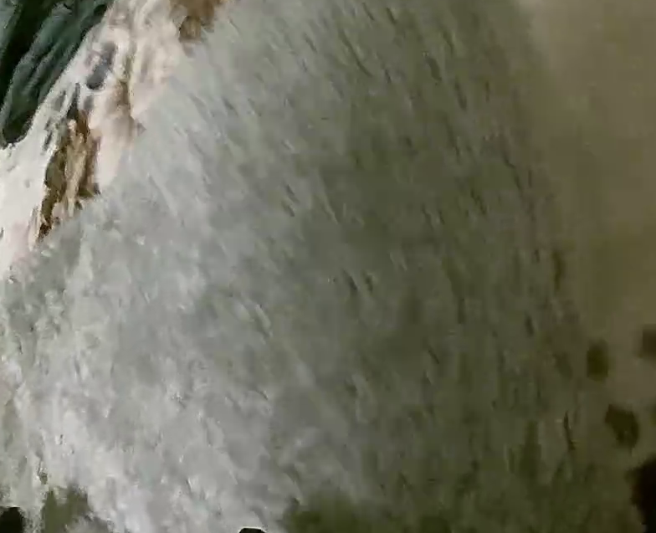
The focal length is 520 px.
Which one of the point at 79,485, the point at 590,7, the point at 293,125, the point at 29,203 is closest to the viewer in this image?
the point at 590,7

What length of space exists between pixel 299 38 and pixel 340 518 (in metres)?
0.151

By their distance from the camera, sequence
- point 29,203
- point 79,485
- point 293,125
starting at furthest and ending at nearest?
point 29,203 > point 79,485 > point 293,125

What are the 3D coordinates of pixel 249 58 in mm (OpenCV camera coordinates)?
(-32, -77, 178)

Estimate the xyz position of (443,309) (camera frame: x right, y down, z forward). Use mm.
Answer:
(28, 10, 123)

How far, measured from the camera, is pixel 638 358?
0.328 feet

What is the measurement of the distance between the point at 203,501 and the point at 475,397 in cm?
10.7

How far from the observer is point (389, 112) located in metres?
0.139

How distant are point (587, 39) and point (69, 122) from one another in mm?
352

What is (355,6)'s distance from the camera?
152 mm

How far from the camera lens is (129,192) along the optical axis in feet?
0.715

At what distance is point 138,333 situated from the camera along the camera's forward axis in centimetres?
19.9

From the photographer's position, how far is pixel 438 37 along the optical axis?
0.137 meters

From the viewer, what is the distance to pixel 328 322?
0.140m

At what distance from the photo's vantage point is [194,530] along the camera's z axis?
0.546 ft

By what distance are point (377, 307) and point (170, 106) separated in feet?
0.450

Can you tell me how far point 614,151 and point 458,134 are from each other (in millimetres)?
40

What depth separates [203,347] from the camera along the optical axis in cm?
17.1

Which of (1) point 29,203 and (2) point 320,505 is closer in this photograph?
(2) point 320,505

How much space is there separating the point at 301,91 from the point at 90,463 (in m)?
0.192

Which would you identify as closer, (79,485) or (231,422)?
(231,422)

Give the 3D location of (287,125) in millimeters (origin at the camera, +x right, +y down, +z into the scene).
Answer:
(-14, -45, 160)

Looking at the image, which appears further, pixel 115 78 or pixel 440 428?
pixel 115 78
